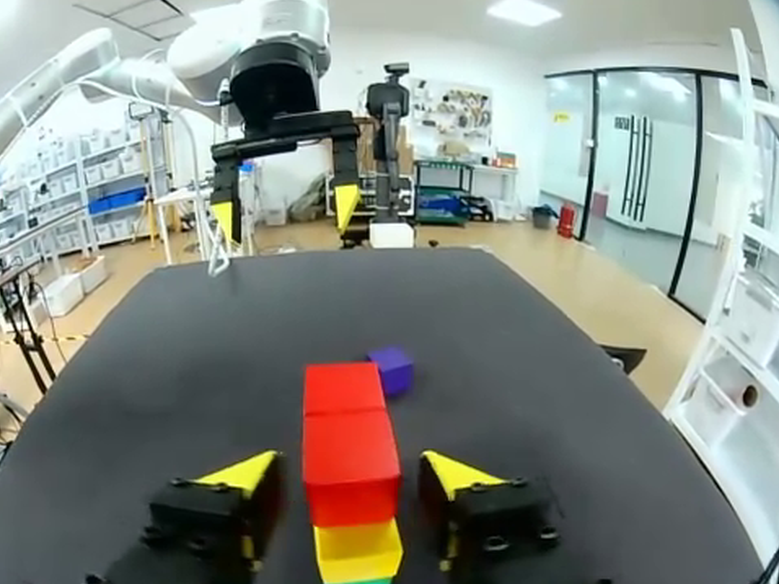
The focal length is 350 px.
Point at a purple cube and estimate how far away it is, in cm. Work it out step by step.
Location: (393, 364)
Edges: (385, 347), (403, 391)
Span in pixels = sqrt((403 - 385)**2 + (391 - 347)**2) = 48 px
Real span ~ 4.2 cm
Distance from the camera = focal length * real span / span in pixels = 350 * 4.2 / 48 = 30.6 cm
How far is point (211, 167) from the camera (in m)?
3.660
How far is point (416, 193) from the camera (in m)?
3.803
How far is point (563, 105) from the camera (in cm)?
339.0
